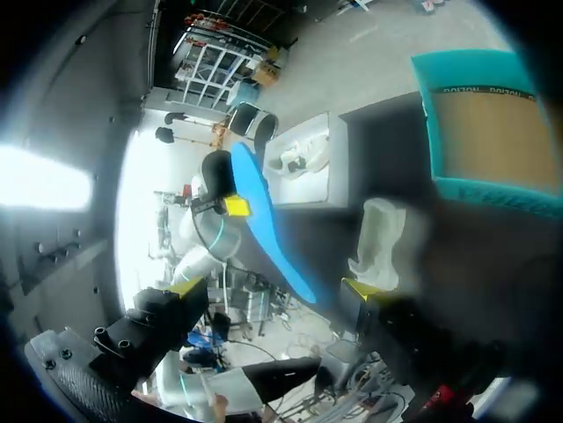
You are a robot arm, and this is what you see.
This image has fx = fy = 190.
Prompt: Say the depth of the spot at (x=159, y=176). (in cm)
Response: 367.7 cm.

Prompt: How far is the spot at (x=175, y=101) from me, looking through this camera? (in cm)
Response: 362.2 cm.

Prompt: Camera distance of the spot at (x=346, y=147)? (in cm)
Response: 53.3 cm.

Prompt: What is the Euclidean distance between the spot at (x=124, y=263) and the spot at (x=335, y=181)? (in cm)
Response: 491.4 cm.

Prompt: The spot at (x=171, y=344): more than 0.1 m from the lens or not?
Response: No.

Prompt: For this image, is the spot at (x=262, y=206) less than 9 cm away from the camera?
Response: No.

